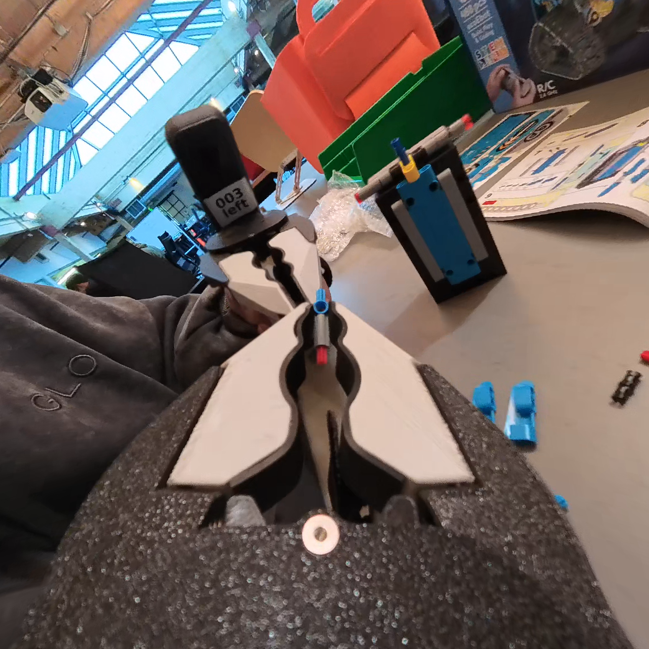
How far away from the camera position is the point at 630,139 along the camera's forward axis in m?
0.235

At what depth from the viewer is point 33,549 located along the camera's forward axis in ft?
0.664

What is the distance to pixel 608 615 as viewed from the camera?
44mm

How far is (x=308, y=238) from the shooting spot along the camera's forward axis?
0.706 feet

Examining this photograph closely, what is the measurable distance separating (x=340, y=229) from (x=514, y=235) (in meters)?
0.280

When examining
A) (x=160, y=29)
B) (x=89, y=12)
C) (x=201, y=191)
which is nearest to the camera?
(x=201, y=191)

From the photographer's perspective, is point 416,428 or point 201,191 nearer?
point 416,428

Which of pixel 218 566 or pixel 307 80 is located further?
pixel 307 80

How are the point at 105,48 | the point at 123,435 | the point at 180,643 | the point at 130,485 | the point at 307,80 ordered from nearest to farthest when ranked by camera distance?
the point at 180,643, the point at 130,485, the point at 123,435, the point at 307,80, the point at 105,48

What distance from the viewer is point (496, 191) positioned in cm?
32.3

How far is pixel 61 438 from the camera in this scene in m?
0.243

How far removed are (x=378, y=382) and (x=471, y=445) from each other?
2.8cm

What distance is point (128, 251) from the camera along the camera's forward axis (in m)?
1.358

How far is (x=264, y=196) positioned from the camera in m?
3.054

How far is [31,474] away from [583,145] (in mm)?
519

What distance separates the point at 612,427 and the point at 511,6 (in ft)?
1.529

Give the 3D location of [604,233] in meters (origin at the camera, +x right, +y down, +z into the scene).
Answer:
(0.189, -0.061, 0.211)

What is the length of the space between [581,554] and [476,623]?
0.083 ft

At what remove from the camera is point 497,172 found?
0.356 meters

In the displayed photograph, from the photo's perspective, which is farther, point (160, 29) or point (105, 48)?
point (160, 29)

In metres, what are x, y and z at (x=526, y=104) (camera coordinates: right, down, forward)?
(0.275, -0.297, 0.433)

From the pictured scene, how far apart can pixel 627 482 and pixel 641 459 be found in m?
0.012

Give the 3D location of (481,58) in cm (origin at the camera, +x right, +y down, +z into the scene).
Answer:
(21.1, -35.7, 43.2)
